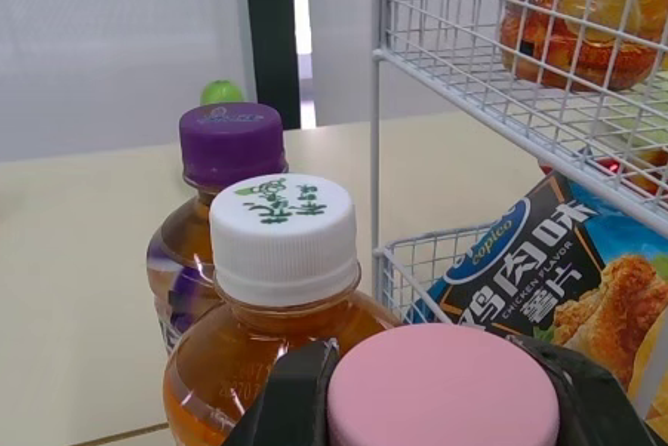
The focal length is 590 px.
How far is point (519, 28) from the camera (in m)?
0.20
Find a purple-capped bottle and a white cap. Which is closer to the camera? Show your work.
Purple-capped bottle: at (231, 142), depth ≈ 15.7 cm
White cap: at (280, 225), depth ≈ 10.7 cm
Compare the depths: 10.7 < 15.7
Closer to the camera: white cap
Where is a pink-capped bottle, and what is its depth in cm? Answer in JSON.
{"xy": [446, 414], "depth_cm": 7.4}
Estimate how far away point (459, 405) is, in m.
0.07
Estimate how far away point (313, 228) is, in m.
0.11
